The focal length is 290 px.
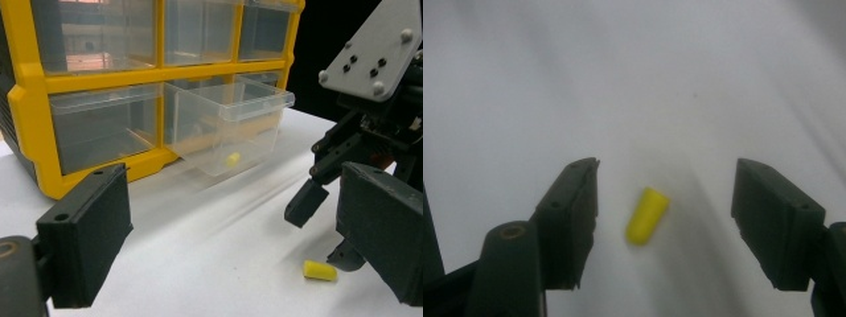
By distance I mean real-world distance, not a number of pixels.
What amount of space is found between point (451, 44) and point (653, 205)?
0.151 meters

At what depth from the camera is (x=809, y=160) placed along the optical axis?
13.2 cm

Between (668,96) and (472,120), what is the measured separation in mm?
104

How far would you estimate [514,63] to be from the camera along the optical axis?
0.161 meters

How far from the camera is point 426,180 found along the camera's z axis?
0.479ft

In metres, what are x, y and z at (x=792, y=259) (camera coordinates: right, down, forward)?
(0.039, 0.025, 0.070)

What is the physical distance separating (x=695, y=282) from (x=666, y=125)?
0.241 feet

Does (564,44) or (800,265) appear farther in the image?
(564,44)

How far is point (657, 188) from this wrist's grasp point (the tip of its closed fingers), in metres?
0.024

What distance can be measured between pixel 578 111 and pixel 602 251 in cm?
7.1

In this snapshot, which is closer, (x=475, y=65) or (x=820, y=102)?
(x=820, y=102)

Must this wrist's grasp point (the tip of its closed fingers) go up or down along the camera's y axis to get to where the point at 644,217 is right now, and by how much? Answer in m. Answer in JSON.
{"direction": "down", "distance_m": 0.018}

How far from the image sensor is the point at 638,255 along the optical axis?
0.419 feet

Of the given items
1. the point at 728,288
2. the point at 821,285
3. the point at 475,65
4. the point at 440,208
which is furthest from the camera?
the point at 475,65

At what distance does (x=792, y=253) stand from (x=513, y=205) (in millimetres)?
119

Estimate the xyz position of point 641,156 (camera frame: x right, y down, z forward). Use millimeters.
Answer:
(4, -1, 140)

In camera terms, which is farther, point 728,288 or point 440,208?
point 440,208

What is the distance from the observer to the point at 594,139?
0.144 metres

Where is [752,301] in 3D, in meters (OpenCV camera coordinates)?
(0.049, 0.060, 0.119)

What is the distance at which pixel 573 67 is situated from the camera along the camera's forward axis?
6.16 inches

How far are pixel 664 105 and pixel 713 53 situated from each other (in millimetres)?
40

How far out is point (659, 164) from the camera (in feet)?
0.453

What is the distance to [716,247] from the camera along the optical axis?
0.412 ft

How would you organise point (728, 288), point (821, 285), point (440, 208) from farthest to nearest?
point (440, 208) → point (728, 288) → point (821, 285)

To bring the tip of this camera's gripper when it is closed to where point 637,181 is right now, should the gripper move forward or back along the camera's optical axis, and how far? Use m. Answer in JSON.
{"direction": "forward", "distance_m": 0.024}

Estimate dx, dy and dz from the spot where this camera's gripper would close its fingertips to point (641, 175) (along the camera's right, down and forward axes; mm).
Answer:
(-7, 1, 25)

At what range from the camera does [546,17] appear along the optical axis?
16.7 centimetres
